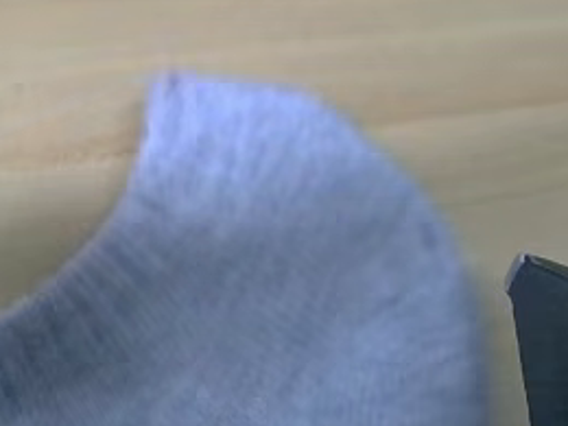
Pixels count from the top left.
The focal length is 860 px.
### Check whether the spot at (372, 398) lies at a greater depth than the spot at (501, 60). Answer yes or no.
no

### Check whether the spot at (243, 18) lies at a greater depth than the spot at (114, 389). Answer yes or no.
yes

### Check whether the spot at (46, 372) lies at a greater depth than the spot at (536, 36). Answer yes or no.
no

